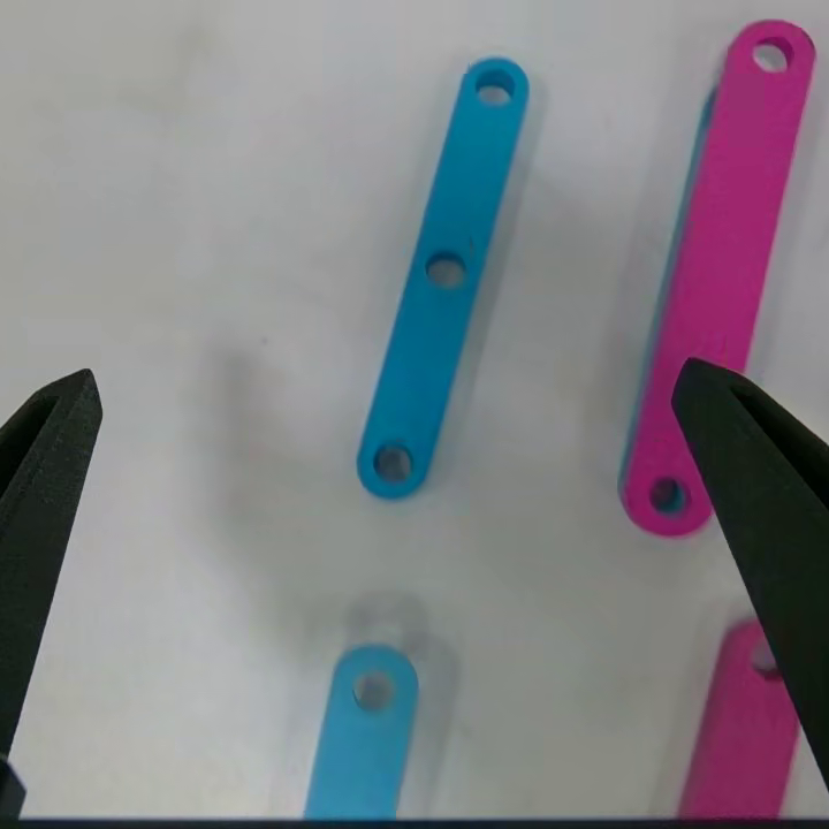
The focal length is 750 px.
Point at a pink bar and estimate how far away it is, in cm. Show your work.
Location: (714, 291)
Edge pixels: (674, 267), (763, 288)
Span in the image = √((763 − 674)² + (288 − 267)²) = 91 px
Physical span ≈ 2.1 cm
Distance from the camera = focal length × physical span / span in the image = 750 × 2.1 / 91 = 17.3 cm
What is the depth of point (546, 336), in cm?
18.9
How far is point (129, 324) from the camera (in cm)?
20.1
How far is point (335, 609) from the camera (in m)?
0.18
